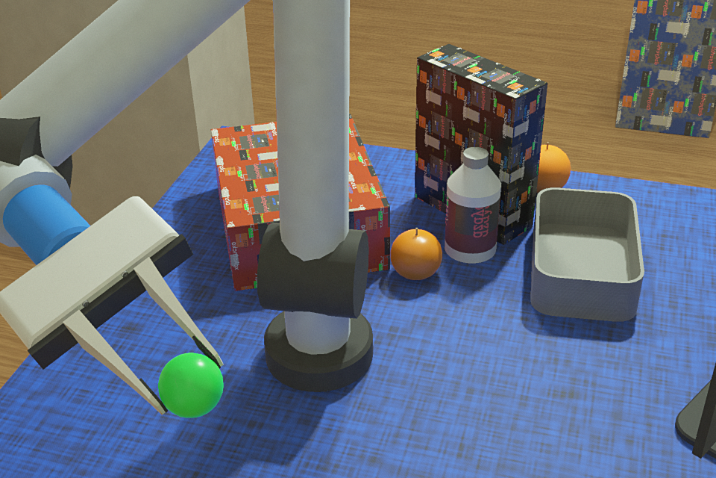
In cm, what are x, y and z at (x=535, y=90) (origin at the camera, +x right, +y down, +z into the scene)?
(21.3, -17.7, 114.8)

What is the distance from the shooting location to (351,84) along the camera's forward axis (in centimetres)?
373.4

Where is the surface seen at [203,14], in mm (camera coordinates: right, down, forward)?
(-128, -187, 801)

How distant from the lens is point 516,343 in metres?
1.09

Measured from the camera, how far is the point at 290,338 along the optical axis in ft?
3.41

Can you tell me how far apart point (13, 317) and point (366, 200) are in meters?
0.56

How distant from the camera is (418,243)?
1.16 meters

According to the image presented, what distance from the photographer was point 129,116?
240.0cm

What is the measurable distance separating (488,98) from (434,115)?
0.10 m

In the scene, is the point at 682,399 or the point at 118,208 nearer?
the point at 118,208

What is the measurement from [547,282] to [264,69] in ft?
9.55

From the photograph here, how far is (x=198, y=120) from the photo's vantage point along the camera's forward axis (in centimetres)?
236.4

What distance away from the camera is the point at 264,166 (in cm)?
123.6

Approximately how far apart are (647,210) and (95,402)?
2.496 ft

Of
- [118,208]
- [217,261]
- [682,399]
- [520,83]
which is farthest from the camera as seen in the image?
[217,261]

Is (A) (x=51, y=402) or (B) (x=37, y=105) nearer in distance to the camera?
(B) (x=37, y=105)

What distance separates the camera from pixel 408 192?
135.8 cm
